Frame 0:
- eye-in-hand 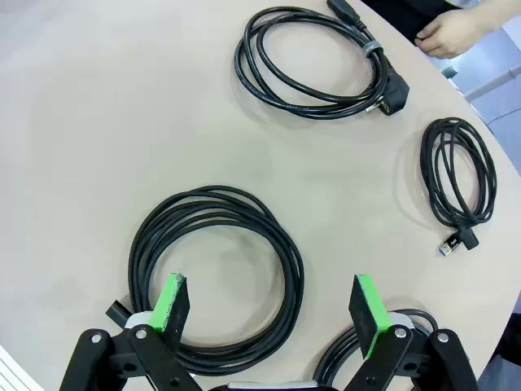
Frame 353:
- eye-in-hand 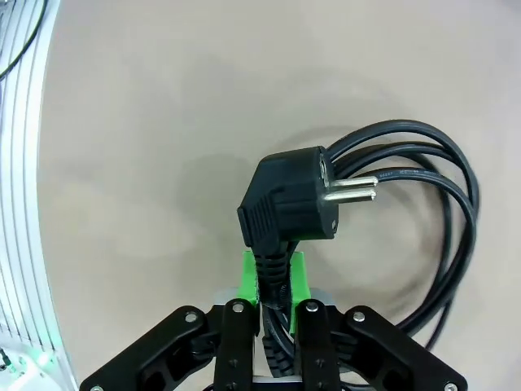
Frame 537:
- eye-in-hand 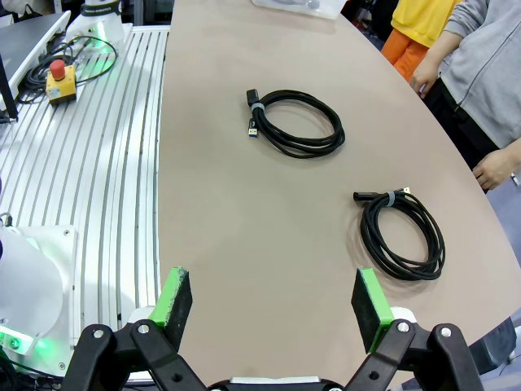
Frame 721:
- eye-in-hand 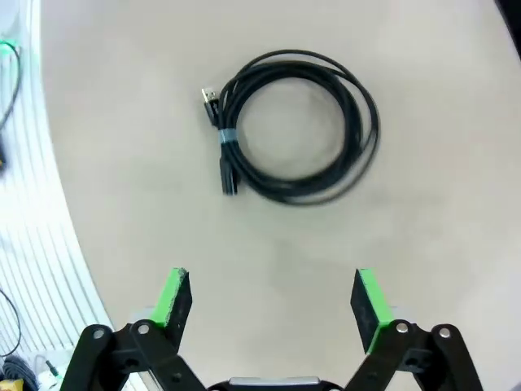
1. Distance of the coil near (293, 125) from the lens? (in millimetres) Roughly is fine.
approx. 258 mm
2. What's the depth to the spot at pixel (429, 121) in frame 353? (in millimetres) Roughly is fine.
approx. 164 mm
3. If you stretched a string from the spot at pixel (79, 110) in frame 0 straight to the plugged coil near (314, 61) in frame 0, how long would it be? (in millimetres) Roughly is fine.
approx. 246 mm
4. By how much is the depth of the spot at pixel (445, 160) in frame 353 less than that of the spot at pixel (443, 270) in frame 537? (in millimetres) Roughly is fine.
187 mm
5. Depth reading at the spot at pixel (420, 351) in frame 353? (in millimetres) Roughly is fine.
approx. 80 mm
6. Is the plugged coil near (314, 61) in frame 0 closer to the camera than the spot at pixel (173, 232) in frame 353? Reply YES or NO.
NO
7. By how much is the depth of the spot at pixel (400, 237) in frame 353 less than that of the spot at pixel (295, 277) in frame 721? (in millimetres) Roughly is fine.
96 mm
